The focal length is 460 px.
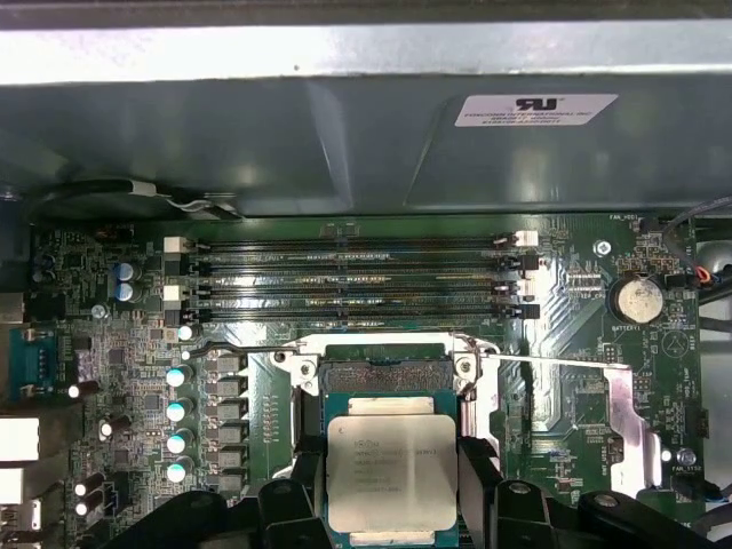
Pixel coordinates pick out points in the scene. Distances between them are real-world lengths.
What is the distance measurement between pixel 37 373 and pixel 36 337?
0.65 inches

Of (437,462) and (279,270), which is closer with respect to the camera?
(437,462)

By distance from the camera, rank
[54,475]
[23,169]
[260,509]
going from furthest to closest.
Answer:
1. [54,475]
2. [23,169]
3. [260,509]

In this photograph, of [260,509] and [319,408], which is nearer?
[260,509]

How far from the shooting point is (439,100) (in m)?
0.09

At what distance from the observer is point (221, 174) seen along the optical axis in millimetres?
143

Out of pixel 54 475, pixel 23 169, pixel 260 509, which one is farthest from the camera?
pixel 54 475

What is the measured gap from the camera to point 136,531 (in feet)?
0.32

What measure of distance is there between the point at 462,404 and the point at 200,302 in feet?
0.40

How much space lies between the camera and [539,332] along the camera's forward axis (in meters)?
0.20

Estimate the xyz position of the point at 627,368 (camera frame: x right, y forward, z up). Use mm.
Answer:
(92, 157, -31)

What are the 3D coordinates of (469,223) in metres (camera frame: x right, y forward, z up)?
(0.047, 0.204, 0.026)

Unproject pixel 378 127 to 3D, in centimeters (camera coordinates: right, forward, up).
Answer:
(0.3, 10.2, 3.5)

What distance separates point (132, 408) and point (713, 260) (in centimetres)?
28.6

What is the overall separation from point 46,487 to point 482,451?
0.595 feet

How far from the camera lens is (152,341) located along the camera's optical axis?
0.678 ft

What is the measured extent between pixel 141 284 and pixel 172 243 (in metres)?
0.03

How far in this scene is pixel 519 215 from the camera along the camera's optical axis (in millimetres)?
205

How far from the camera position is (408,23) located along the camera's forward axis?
5.6 centimetres

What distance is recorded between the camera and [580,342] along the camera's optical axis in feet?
0.67

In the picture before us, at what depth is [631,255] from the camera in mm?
206

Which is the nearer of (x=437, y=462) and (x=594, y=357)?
(x=437, y=462)
